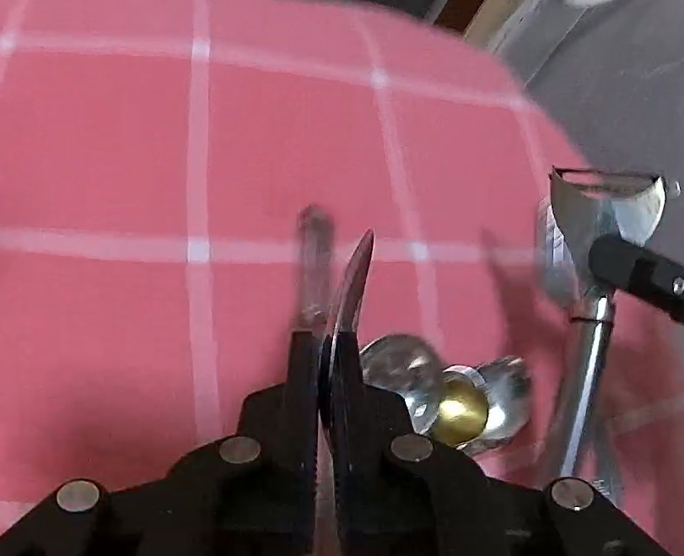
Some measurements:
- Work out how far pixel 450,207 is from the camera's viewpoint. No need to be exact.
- 0.27 m
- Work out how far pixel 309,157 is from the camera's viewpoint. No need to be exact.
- 0.25 m
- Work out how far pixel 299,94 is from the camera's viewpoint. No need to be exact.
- 0.26 m
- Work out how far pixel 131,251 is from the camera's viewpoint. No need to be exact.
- 0.20 m
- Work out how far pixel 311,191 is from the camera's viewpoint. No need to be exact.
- 0.24 m
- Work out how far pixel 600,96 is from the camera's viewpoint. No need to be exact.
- 0.74 m
